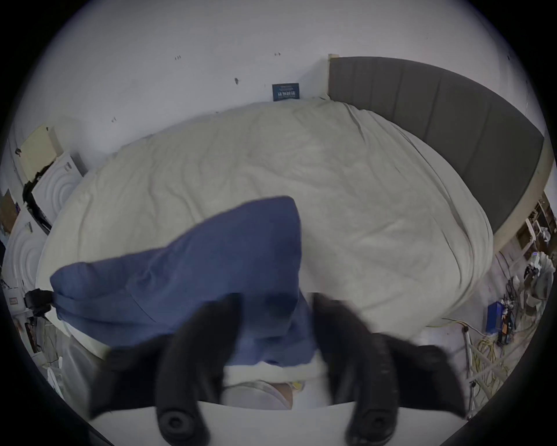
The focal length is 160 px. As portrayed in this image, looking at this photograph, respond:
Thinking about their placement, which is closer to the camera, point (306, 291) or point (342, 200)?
point (306, 291)

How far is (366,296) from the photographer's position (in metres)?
0.17

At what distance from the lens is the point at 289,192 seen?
276 mm

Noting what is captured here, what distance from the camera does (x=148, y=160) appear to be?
17.70 inches

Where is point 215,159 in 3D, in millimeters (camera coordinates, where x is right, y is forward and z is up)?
(-157, 370, 158)

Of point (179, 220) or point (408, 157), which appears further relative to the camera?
point (408, 157)

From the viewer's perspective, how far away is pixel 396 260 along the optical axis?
0.19 m

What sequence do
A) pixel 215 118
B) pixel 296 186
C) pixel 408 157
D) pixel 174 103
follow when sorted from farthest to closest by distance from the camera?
1. pixel 174 103
2. pixel 215 118
3. pixel 408 157
4. pixel 296 186

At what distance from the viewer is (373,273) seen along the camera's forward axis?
0.18m

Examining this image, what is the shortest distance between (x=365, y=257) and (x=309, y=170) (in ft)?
0.64

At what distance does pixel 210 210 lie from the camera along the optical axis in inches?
10.40

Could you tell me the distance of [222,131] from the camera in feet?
1.63

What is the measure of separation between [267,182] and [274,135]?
0.22 metres

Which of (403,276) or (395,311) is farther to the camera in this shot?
(403,276)

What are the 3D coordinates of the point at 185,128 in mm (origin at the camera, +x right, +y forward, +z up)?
(-451, 632, 460)

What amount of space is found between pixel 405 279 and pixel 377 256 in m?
0.05

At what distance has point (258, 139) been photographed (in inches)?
16.37

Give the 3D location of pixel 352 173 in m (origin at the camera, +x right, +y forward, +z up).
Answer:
(0.148, 0.302, 0.101)

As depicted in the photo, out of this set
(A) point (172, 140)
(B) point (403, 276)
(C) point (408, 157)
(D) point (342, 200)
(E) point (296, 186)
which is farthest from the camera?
(A) point (172, 140)

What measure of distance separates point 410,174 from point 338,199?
0.718 ft

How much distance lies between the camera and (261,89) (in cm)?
82.6

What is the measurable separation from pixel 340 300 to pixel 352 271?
0.04m

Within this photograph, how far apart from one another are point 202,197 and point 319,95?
3.659ft
